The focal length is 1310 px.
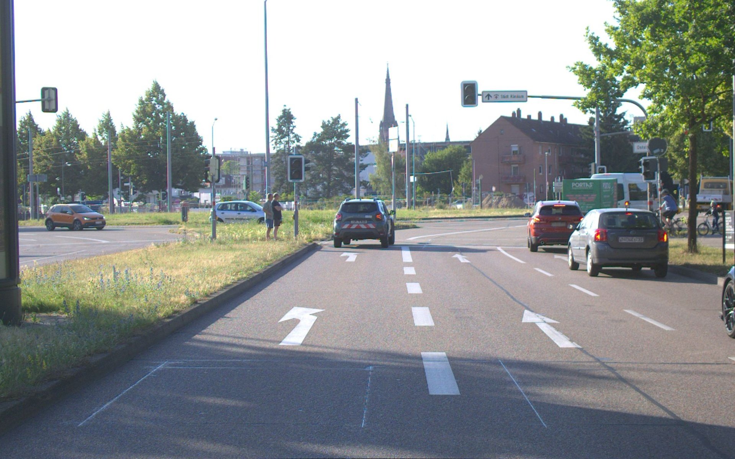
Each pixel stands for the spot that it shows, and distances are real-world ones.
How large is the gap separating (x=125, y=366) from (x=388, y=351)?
10.00 ft

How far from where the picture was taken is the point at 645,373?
1219cm

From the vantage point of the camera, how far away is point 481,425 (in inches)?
364

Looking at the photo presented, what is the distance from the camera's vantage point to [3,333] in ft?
41.0

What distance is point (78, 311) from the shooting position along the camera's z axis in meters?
13.9

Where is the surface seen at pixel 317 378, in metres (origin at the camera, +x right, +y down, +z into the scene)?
(-0.43, 1.37, 11.71)

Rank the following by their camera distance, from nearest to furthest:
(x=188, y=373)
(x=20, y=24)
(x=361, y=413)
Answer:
(x=361, y=413)
(x=188, y=373)
(x=20, y=24)

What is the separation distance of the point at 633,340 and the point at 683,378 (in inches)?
129

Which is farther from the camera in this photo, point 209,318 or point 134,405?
point 209,318

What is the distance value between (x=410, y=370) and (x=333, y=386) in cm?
130

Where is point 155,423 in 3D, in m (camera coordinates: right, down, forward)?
(-1.48, 1.40, 9.30)

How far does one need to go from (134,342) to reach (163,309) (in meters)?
3.10

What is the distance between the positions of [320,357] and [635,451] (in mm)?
5338

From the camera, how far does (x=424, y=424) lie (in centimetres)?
933

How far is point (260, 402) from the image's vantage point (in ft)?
33.9

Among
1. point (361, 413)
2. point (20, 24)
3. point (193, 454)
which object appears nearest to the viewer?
point (193, 454)

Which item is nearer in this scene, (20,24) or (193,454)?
(193,454)

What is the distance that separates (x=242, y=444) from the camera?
8.50m

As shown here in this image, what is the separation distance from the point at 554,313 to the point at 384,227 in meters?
23.9

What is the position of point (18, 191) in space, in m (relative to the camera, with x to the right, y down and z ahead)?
(-3.87, -0.37, 14.65)

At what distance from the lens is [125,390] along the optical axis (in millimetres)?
10860

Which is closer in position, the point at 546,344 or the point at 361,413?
the point at 361,413

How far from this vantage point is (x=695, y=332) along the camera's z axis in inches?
639
